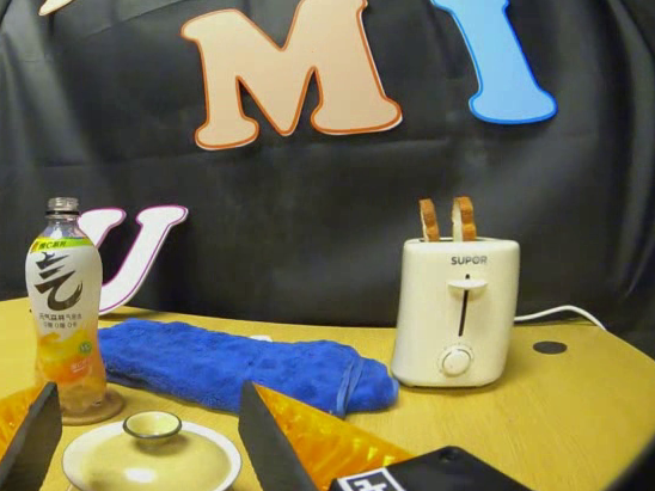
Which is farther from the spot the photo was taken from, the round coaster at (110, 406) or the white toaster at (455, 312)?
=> Looks like the white toaster.
